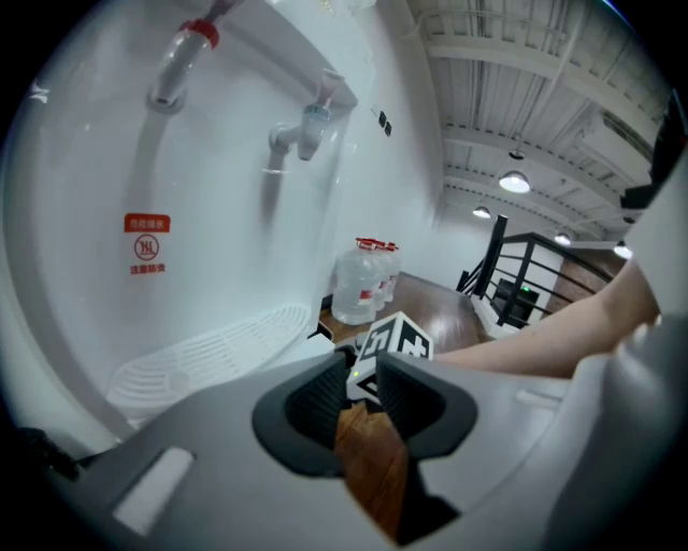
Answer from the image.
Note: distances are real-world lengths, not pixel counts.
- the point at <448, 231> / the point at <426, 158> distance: 2.6 m
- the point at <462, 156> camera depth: 2.7 m
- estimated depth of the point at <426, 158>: 1.9 m
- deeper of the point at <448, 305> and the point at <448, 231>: the point at <448, 231>
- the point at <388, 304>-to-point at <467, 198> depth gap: 2.3 m
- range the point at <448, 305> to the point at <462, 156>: 3.4 m
